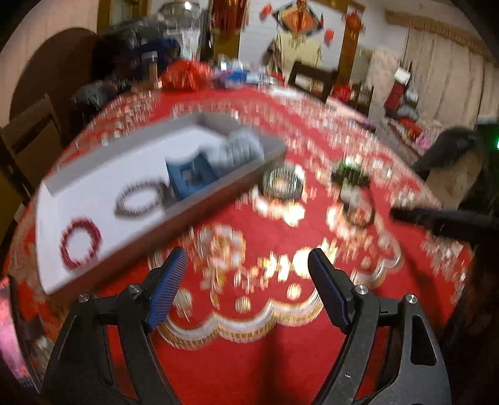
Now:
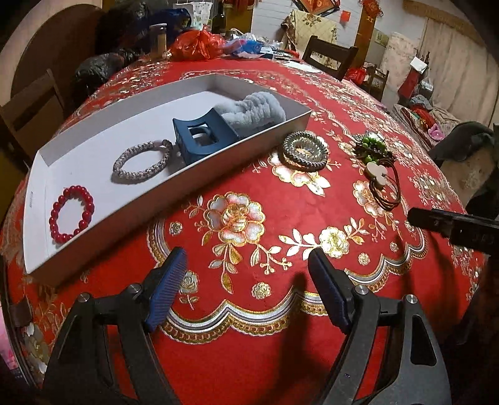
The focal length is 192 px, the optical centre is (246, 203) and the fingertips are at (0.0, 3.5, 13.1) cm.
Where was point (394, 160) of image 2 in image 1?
[370, 183]
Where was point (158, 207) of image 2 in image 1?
[156, 239]
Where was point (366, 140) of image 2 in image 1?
[341, 168]
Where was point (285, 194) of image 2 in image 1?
[263, 223]
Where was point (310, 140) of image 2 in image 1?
[287, 174]
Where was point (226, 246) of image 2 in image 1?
[213, 270]
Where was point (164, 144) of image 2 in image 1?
[159, 184]
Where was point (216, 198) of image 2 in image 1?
[205, 230]
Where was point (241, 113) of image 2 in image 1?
[224, 155]
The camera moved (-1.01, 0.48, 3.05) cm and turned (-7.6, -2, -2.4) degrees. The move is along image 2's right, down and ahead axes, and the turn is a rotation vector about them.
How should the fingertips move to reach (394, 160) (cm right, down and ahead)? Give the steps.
In image 1: (370, 183)
Lens distortion: too large to triangulate
Depth ≈ 22.6 cm
Right of the camera ≈ 22.7 cm
Down from the camera ≈ -6.6 cm
Offset = (right, down, depth) - fingertips = (22.7, -6.6, 22.6) - (0.0, 3.5, 13.1) = (22.7, -10.1, 9.5) cm
If I closed now, would that point be between the fingertips? no
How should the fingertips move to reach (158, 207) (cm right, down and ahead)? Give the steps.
In image 1: (156, 239)
Lens distortion: small
Corrected for the turn = (156, 239) rotated by (7.6, 2, 2.4) degrees = (164, 209)
Parallax in x = 164 - 158 = 6 px, too small to triangulate
Depth ≈ 13.6 cm
Right of the camera ≈ -6.8 cm
Down from the camera ≈ 0.3 cm
Offset = (right, down, depth) - fingertips = (-6.8, 0.3, 13.6) - (0.0, 3.5, 13.1) = (-6.8, -3.2, 0.5) cm
If I closed now, would that point be between the fingertips? no
